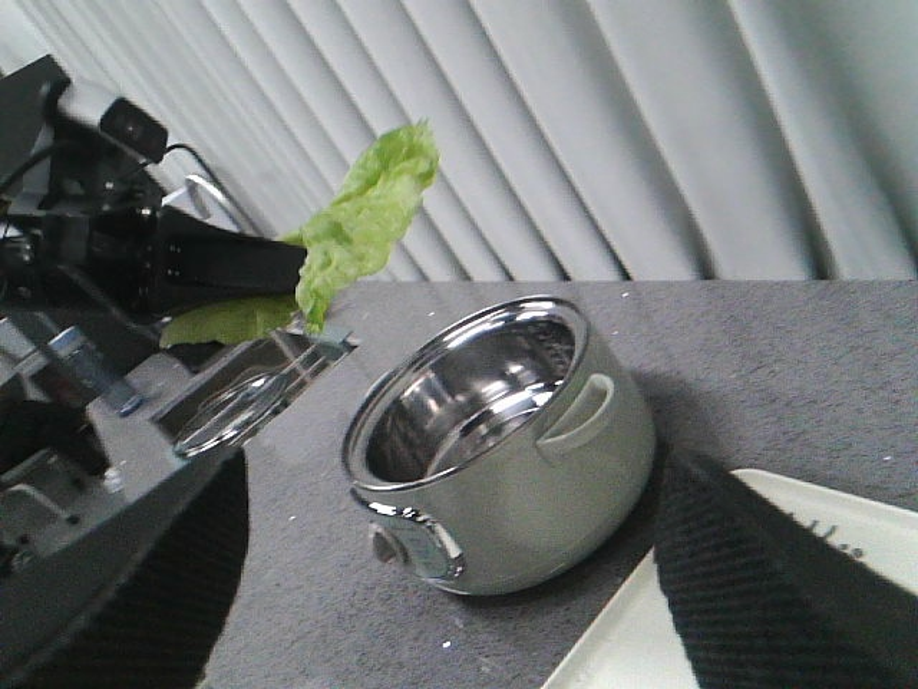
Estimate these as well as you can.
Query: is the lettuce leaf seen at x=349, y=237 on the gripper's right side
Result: no
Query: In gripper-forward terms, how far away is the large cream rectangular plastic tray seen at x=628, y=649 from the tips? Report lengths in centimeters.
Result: The large cream rectangular plastic tray seen at x=628, y=649 is 24.9 centimeters ahead.
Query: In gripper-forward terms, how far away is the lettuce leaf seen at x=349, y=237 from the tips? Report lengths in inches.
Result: Roughly 10.2 inches ahead of the tips.
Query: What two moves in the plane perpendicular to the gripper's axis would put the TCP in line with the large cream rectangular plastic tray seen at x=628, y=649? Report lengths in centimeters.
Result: To center the large cream rectangular plastic tray seen at x=628, y=649 on the tool axis, the gripper moves 11.2 centimeters to the right and 28.8 centimeters down.
